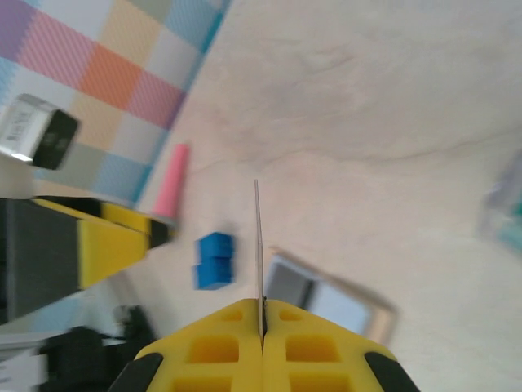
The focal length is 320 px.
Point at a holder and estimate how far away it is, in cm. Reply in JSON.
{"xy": [326, 298], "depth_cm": 30.9}
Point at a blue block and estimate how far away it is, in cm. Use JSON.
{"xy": [213, 261], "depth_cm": 40.4}
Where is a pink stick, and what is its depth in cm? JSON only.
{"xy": [171, 184], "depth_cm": 53.9}
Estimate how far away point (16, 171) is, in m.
0.21
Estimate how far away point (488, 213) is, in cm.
24.6
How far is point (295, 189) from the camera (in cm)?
38.2
